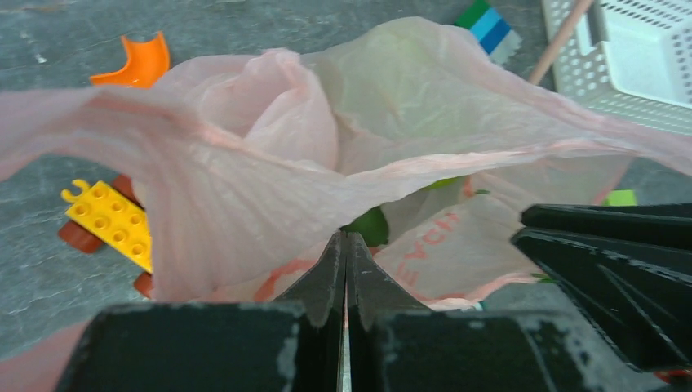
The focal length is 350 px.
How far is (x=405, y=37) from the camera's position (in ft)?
0.980

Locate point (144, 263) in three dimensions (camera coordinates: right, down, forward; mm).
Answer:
(-156, 50, 264)

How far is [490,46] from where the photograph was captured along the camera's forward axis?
421 mm

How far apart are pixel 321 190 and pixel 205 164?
7.0 centimetres

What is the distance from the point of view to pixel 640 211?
15.8cm

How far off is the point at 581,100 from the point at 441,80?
28.5 cm

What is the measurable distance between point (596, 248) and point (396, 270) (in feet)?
0.435

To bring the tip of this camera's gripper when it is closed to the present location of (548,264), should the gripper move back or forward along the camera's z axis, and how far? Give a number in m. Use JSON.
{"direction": "forward", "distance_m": 0.024}

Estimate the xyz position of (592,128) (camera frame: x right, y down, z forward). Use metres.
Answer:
(0.157, -0.045, 0.229)

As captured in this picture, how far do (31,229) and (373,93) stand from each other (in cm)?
28.0

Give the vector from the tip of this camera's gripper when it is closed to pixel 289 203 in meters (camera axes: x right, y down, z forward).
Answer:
(-0.033, -0.015, 0.049)

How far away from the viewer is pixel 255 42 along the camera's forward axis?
0.356 m

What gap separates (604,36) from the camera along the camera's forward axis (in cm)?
41.3

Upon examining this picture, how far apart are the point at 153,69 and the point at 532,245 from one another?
321 millimetres

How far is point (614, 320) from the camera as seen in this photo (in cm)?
16.5

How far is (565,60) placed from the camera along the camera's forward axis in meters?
0.469

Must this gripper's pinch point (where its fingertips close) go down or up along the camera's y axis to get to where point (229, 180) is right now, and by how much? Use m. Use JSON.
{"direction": "up", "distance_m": 0.028}

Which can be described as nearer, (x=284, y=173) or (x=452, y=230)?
(x=284, y=173)

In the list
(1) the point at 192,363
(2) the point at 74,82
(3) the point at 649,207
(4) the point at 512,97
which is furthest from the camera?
(2) the point at 74,82

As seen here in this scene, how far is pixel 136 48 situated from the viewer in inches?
11.97

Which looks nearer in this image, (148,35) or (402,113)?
(402,113)

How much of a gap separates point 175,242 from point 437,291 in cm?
16.3

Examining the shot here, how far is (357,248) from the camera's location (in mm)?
122

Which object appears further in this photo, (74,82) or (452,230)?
(74,82)

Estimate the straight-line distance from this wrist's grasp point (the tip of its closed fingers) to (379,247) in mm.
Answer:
167

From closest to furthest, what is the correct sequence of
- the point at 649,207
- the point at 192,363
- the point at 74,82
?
the point at 192,363 → the point at 649,207 → the point at 74,82

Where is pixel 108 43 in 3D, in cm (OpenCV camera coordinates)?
(-21.6, -13.6, 31.0)
